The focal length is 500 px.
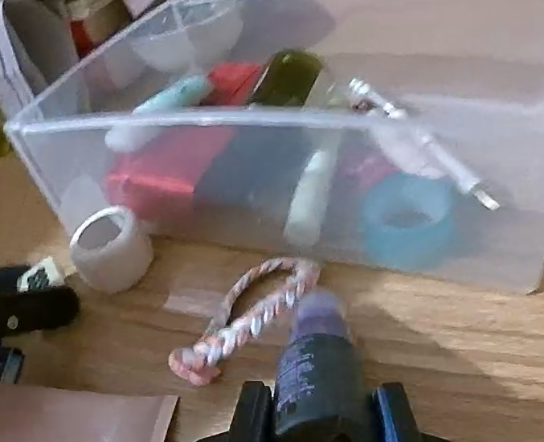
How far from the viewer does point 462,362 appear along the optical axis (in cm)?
16.0

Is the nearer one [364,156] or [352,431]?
[352,431]

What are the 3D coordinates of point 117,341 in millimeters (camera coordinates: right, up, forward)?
(-69, -52, 209)

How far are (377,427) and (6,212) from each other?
322 mm

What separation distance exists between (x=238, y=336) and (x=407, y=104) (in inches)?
7.57

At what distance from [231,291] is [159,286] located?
4.2cm

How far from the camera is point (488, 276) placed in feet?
0.58

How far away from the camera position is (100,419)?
17.2 cm

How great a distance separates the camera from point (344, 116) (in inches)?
6.11

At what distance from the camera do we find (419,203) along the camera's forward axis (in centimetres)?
16.6

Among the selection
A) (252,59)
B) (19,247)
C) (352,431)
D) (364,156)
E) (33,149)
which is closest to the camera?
(352,431)

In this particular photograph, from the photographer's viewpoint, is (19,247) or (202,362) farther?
(19,247)

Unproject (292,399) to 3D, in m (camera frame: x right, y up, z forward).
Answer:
(0.004, -0.040, 0.106)

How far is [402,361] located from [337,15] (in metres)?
0.21

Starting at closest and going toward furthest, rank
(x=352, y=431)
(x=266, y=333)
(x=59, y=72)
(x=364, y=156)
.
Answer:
(x=352, y=431) < (x=364, y=156) < (x=266, y=333) < (x=59, y=72)

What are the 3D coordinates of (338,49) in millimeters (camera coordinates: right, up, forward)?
(41, 111, 304)

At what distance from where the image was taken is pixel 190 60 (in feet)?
1.16

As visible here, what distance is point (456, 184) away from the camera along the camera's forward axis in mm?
153

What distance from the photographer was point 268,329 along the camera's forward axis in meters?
0.19

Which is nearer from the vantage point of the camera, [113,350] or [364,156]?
[364,156]

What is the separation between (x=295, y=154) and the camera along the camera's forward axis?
0.568 feet

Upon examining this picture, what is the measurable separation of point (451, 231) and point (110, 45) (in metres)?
0.23

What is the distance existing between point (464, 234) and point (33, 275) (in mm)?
204
